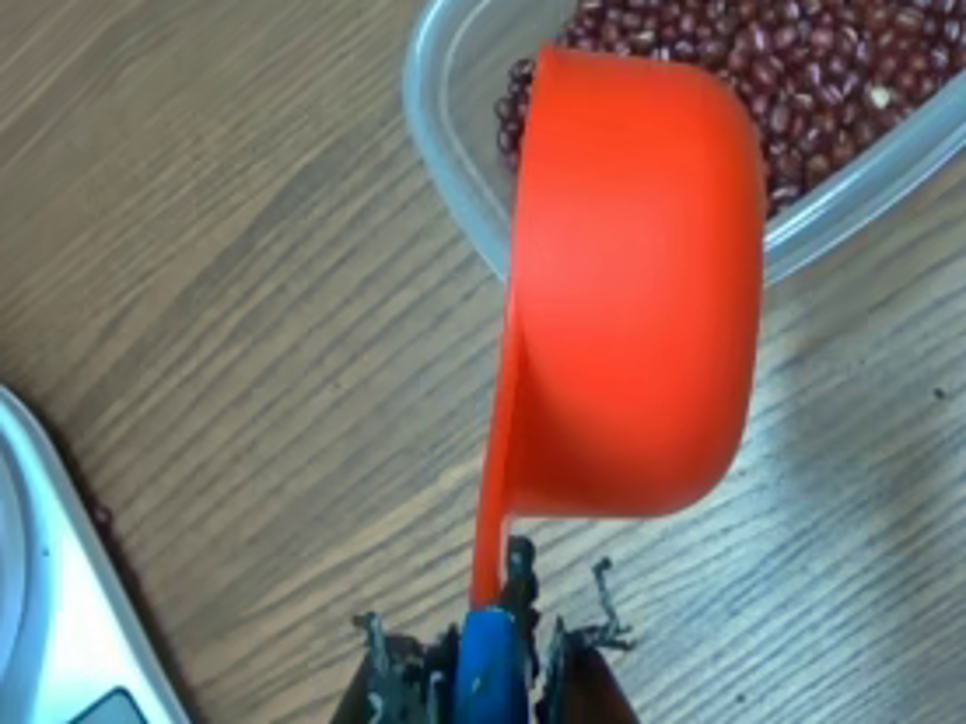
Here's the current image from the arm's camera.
What's the range from the camera to the orange scoop at column 638, row 250? Estimated at 5 in.
is the orange scoop at column 638, row 250 over 2 in wide No
What size is the orange scoop at column 638, row 250 along its longest edge? About 2 in.
